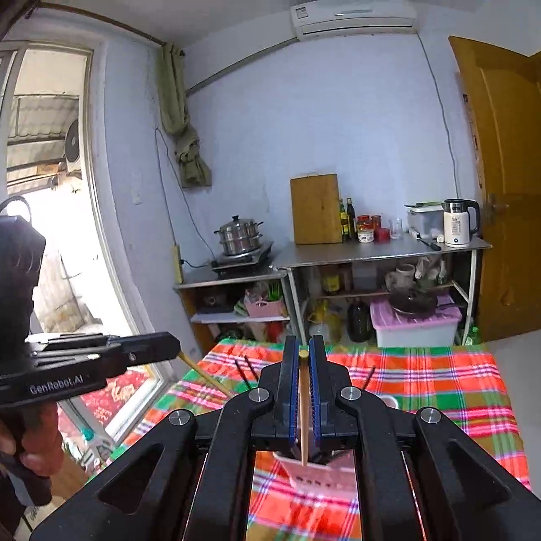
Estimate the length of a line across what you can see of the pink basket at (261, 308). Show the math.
Physical size ~ 23.7 cm
Edge pixels: (245, 306), (285, 309)
Apparent size = sqrt((285 - 245)**2 + (309 - 306)**2) = 40 px
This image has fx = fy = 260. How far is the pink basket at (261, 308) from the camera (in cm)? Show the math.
Depth = focal length * physical size / apparent size = 260 * 23.7 / 40 = 154.1 cm
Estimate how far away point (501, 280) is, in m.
1.219
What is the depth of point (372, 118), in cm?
136.1
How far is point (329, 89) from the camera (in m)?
1.333
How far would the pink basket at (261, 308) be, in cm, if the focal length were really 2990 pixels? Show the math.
Depth = focal length * physical size / apparent size = 2990 * 23.7 / 40 = 1771.6 cm
